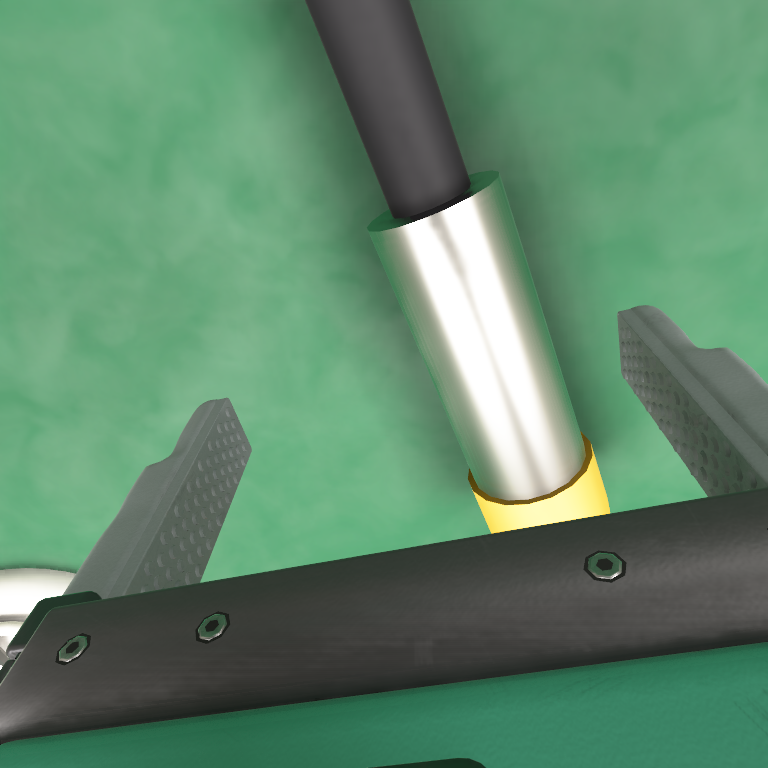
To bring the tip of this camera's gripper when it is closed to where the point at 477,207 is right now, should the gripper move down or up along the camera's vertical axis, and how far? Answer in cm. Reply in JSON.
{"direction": "up", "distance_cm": 6.1}

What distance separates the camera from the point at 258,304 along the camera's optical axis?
0.269 metres

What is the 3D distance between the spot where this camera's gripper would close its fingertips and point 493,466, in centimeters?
9.6

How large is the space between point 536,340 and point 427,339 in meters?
0.043

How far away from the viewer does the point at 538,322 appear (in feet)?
0.739

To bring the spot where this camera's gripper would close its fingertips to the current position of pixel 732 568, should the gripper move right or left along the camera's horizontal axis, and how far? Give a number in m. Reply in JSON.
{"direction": "right", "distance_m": 0.028}

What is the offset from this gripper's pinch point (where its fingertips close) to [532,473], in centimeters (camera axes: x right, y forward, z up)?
(5.3, 7.8, -3.8)

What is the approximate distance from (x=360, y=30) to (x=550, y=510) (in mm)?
197

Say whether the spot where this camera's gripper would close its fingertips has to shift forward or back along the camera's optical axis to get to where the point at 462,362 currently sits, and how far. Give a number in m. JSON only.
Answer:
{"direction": "forward", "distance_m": 0.057}

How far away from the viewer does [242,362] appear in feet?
0.934

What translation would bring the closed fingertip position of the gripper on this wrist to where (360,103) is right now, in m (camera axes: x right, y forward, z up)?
(-0.018, 0.028, 0.095)

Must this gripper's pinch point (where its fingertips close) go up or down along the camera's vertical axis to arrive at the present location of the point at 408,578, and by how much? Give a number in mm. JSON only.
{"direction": "down", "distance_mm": 25}

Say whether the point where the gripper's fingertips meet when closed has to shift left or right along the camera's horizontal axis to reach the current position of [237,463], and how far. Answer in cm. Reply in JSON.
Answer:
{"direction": "left", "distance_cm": 5.2}

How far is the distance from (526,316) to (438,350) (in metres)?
0.036

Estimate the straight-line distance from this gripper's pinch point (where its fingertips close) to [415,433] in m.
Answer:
0.140

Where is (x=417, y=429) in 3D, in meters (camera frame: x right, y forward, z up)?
(0.018, 0.301, -0.024)

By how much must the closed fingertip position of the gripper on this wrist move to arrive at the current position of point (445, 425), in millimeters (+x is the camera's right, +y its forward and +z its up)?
(22, 134, -21)

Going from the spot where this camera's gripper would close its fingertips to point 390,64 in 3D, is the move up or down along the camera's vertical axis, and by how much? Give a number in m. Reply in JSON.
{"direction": "up", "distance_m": 0.104}

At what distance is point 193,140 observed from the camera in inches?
9.26

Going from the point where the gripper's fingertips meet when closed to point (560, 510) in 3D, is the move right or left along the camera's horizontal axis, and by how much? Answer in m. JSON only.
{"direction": "right", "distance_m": 0.066}
